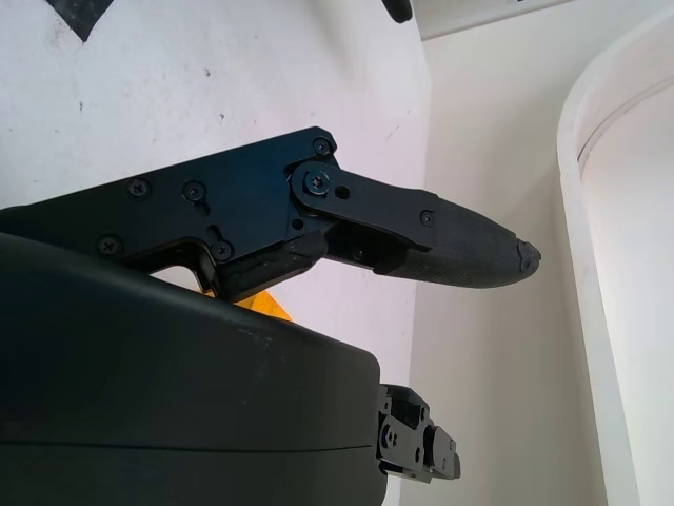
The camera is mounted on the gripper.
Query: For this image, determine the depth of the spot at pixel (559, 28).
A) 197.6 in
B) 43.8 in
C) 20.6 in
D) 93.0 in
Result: B)
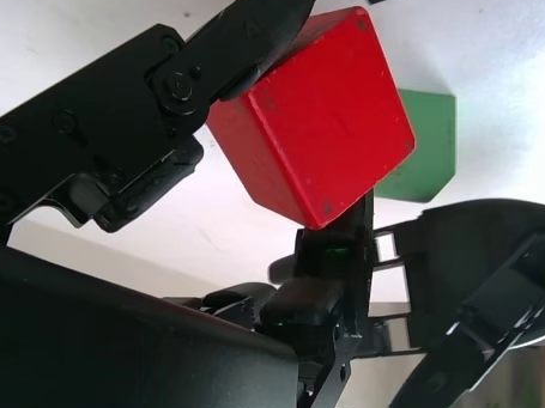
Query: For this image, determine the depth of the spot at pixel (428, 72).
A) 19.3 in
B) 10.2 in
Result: B)
